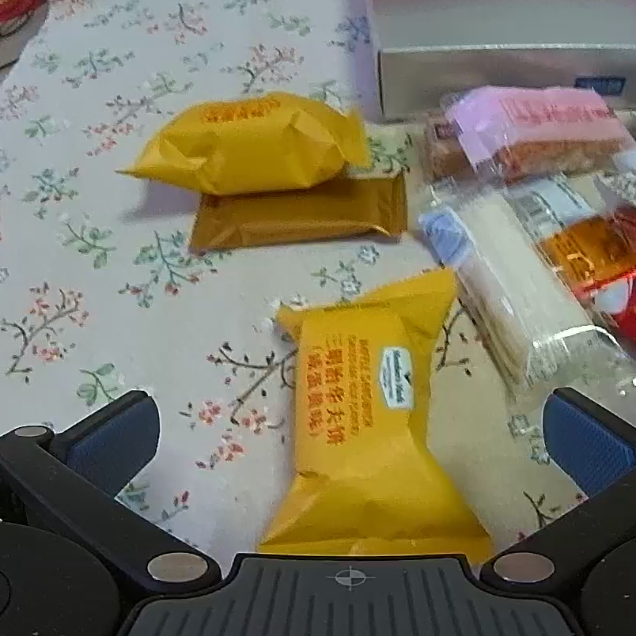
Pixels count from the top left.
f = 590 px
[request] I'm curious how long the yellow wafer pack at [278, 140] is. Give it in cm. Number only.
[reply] 11
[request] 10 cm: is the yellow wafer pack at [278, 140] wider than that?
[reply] no
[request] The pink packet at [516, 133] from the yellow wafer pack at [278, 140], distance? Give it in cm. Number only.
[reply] 11
